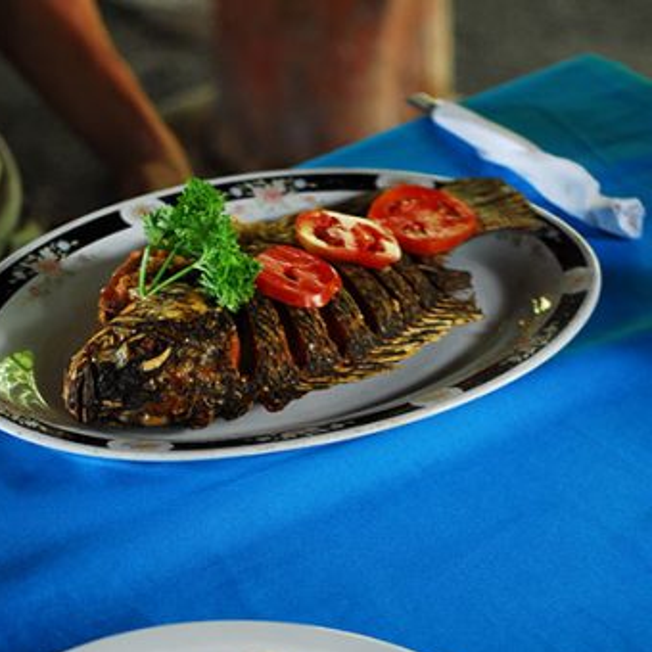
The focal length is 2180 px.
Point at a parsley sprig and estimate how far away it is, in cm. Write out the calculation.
Pixel: (198, 248)
Endpoints: (162, 208), (244, 302)
Apparent size = √((244 - 162)² + (302 - 208)²) = 125 px
True size ≈ 6.6 cm
Distance from the camera = focal length · true size / apparent size = 2180 · 6.6 / 125 = 115.1 cm
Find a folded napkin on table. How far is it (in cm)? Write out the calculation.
Pixel: (537, 167)
Endpoints: (411, 96), (641, 231)
Apparent size = √((641 - 411)² + (231 - 96)²) = 267 px
True size ≈ 16.1 cm
Distance from the camera = focal length · true size / apparent size = 2180 · 16.1 / 267 = 131.5 cm
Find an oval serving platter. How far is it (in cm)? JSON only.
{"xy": [432, 382], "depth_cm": 117.2}
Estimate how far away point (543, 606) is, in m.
0.997
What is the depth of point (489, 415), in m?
1.133
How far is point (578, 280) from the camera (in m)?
1.203
